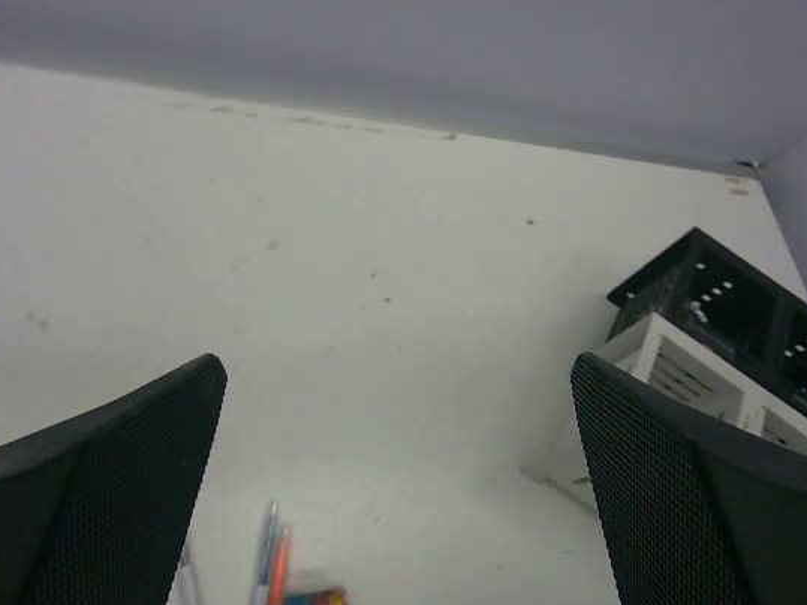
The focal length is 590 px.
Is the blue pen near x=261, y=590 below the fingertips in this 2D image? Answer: yes
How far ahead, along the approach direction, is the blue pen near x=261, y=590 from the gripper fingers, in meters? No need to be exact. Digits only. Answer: 0.03
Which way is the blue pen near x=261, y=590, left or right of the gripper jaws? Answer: left
